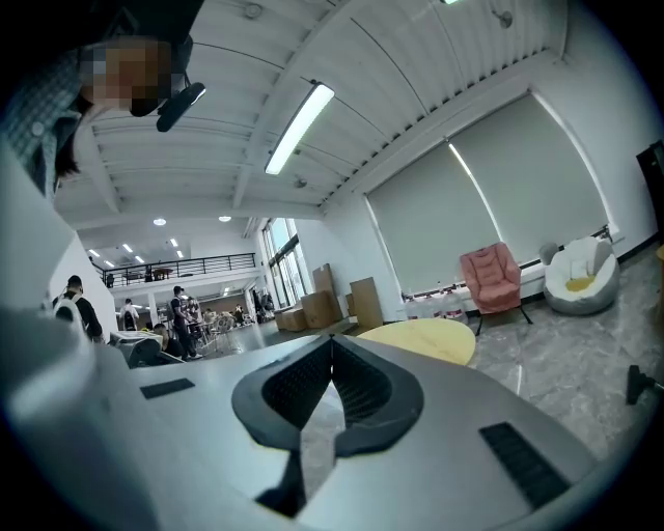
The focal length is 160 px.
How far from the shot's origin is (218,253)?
3.85m

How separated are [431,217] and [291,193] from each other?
225.6 cm

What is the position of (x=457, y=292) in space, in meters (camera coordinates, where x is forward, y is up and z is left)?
(1.540, -0.395, -1.463)

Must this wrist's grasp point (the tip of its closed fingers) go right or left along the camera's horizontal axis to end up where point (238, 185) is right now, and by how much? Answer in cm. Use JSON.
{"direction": "left", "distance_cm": 121.6}

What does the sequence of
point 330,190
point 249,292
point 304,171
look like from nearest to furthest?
point 304,171 < point 330,190 < point 249,292

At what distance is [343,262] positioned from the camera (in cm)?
304.5

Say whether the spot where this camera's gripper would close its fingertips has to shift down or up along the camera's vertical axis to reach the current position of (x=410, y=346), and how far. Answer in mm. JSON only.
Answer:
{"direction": "down", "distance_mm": 258}

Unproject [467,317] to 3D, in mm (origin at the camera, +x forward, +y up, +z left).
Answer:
(1433, -683, -1573)

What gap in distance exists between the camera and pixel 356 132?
163.8 centimetres

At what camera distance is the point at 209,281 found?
358.9 cm

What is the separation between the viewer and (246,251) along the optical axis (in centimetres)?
432.6

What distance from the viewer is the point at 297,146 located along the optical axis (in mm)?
1639

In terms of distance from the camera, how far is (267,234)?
4.62m

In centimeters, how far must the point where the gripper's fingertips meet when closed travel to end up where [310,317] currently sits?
297.5

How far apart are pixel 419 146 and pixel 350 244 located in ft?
6.39

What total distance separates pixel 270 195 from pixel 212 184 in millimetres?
943

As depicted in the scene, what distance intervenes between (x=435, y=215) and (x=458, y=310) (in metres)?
1.26

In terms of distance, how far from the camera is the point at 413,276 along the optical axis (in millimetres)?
2194

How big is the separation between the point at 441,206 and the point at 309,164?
1908 millimetres

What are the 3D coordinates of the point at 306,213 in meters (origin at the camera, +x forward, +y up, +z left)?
(3.041, 0.933, 0.526)

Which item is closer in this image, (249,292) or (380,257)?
(380,257)

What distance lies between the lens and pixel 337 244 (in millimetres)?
3112

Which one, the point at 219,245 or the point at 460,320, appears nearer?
the point at 460,320

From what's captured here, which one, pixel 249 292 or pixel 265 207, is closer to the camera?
pixel 265 207

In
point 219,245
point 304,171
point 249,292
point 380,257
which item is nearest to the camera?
point 304,171

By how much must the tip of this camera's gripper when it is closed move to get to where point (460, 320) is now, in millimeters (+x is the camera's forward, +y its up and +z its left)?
(1333, -655, -1471)

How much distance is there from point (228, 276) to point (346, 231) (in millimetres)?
3448
